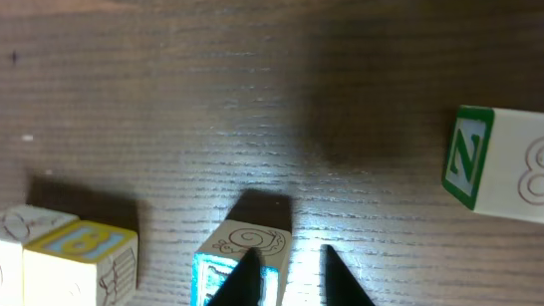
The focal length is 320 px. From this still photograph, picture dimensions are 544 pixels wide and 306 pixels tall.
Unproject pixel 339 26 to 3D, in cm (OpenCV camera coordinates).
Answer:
(2.5, -4.6, 11.7)

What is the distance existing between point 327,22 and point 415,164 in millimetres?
62

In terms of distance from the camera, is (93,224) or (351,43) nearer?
(351,43)

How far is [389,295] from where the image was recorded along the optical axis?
12.9 centimetres

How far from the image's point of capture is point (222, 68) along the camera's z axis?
127 mm

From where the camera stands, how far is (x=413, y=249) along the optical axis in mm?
124

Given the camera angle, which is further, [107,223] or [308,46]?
[107,223]

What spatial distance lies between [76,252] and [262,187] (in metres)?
0.075

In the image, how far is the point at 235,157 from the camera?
0.132 m

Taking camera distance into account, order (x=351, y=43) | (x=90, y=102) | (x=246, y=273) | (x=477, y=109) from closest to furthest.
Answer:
(x=246, y=273) → (x=477, y=109) → (x=351, y=43) → (x=90, y=102)

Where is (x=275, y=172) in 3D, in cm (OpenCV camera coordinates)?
(0.2, 0.8, 13.0)

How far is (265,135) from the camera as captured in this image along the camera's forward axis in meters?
0.129

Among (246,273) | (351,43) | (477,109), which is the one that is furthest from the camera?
(351,43)

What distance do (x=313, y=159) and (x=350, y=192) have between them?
1.9 cm

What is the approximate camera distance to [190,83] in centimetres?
13.1

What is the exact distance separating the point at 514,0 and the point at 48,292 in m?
0.196

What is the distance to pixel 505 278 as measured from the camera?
0.119m

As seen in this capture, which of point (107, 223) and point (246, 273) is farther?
point (107, 223)

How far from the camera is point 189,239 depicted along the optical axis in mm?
143

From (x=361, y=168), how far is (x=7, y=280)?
0.142 metres

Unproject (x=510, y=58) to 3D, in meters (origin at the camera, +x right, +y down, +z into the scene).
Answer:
(0.082, -0.033, 0.107)

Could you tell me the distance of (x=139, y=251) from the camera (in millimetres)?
149

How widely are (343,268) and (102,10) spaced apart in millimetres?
134
